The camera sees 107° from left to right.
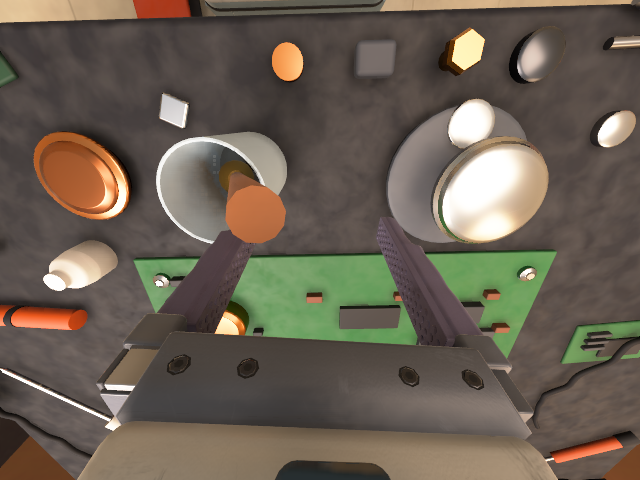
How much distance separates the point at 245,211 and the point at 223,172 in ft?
0.787

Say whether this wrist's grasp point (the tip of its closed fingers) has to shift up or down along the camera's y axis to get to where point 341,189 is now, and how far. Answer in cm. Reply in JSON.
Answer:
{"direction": "up", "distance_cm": 6.3}

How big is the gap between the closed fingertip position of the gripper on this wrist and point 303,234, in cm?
21.9

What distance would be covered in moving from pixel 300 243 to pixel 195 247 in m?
0.175

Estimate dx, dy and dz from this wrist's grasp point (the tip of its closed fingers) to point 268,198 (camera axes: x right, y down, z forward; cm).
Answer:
(-1.5, 0.1, -10.4)

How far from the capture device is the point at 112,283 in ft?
1.403

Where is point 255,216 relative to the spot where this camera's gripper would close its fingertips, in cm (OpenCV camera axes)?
(-1.8, 0.6, -10.3)

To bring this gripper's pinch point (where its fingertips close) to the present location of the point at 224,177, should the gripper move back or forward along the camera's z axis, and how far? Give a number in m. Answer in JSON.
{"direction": "forward", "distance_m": 0.105}

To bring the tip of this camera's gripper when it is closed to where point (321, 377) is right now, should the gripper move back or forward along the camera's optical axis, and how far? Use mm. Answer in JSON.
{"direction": "back", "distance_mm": 115}

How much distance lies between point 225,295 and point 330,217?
285 millimetres

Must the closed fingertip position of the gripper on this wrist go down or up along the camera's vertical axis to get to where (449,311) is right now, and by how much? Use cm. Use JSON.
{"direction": "down", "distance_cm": 3.9}

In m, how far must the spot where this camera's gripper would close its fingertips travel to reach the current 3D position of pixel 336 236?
0.221

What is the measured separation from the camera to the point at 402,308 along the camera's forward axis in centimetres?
44.0

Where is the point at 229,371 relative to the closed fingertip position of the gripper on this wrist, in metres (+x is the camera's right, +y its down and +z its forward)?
(-0.021, 0.041, -0.115)

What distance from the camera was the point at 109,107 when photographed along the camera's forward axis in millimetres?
307

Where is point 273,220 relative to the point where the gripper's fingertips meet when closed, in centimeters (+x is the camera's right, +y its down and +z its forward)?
(-1.4, 0.7, -10.1)

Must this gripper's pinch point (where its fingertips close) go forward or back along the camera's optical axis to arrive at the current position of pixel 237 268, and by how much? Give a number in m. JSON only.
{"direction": "back", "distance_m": 0.054}

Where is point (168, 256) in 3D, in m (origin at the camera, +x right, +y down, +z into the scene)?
(-0.256, 0.028, 0.403)

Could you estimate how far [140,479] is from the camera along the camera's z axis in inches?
1.43

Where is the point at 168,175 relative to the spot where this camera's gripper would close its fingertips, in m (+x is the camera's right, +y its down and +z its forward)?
(-0.137, -0.046, 0.047)
